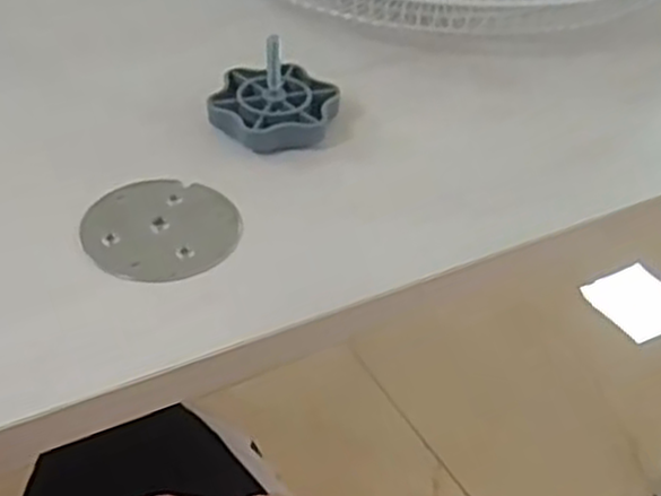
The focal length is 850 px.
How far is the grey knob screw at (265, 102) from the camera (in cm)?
49.5
